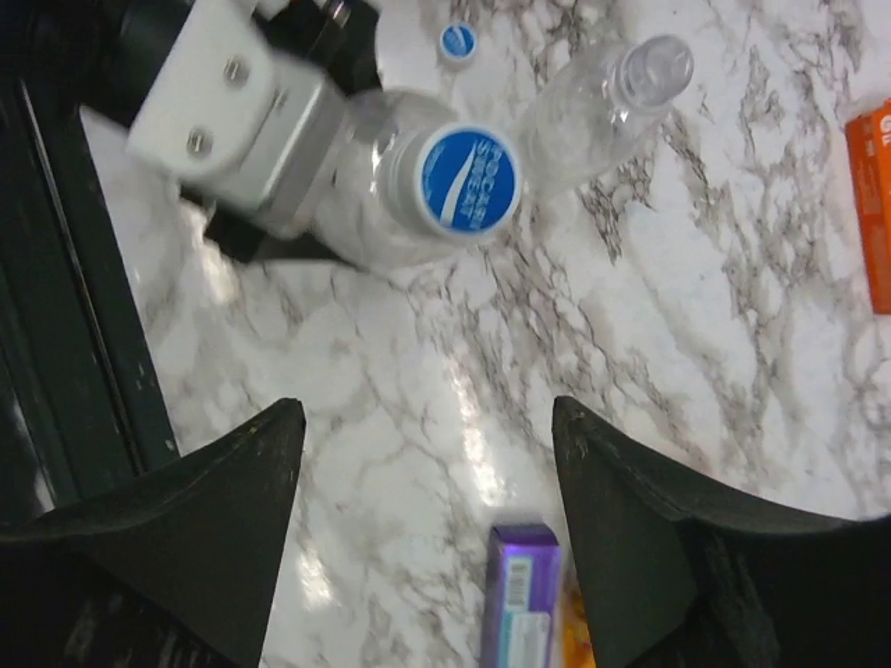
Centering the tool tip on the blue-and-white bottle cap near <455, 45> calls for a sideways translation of 0.5 in to the right.
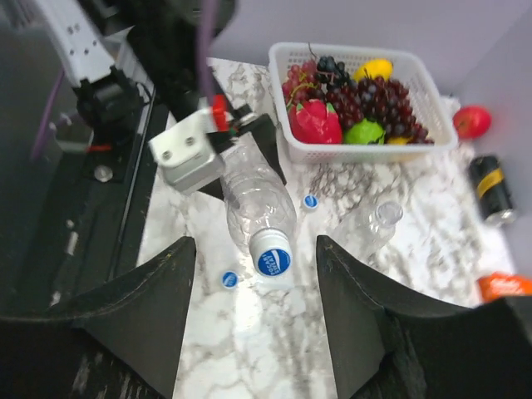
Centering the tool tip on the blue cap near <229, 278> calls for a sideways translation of 2.1 in to the left.
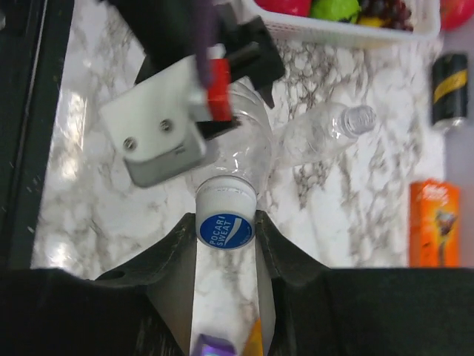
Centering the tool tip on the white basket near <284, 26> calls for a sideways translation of 3.0 in to the right.
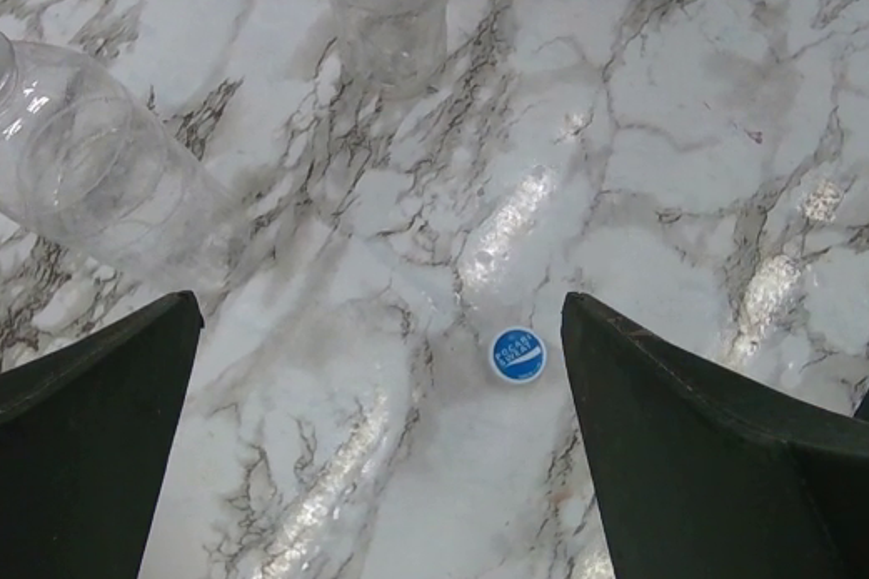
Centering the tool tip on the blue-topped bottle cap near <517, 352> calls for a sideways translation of 2.4 in to the right.
